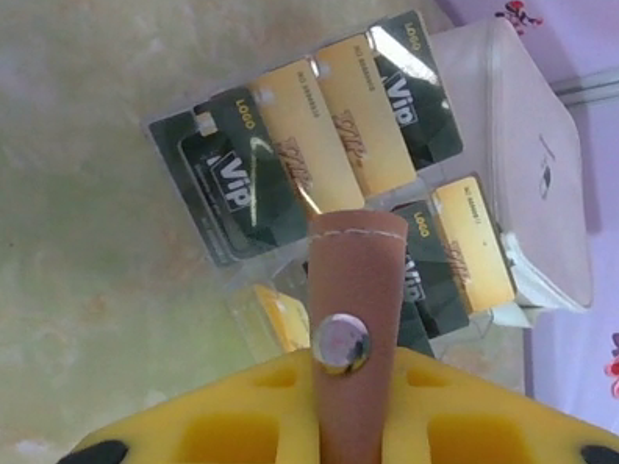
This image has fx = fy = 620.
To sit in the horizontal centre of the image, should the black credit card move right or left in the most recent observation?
Left
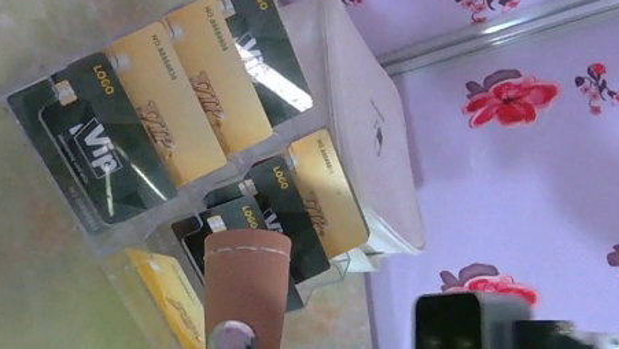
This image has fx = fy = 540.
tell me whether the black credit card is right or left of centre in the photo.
Left
